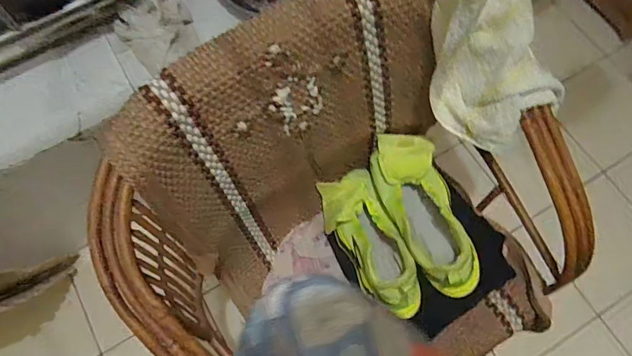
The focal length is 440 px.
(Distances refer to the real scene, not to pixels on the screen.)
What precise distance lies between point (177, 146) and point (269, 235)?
32.8 centimetres

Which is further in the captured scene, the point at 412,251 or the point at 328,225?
the point at 328,225

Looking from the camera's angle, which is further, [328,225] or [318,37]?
[328,225]

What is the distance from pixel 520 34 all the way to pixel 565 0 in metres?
1.25

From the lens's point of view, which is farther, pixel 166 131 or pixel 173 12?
pixel 173 12

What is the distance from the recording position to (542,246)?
725 millimetres

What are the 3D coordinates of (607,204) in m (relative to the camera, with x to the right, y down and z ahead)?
(0.961, 0.086, 1.442)

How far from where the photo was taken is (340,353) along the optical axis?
21.1 cm

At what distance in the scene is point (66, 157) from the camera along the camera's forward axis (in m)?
1.02

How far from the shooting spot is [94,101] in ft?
2.86

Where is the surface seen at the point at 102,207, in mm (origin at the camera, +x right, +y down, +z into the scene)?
(-253, 35, 519)

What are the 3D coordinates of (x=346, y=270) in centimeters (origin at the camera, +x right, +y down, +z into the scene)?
(5.8, 17.6, 83.4)

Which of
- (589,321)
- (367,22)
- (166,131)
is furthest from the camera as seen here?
(589,321)

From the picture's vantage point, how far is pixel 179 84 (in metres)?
0.53

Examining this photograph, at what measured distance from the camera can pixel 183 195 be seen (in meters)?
0.60

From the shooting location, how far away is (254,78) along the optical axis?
1.858ft

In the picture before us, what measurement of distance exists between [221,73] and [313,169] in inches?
10.86

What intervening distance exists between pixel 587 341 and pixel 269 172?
106.3 centimetres

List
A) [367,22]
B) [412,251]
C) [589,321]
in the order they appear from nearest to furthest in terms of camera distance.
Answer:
[367,22] → [412,251] → [589,321]

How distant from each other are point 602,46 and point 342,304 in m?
1.80

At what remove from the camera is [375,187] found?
798mm

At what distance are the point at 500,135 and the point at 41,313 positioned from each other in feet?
3.84

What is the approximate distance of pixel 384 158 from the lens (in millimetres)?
772
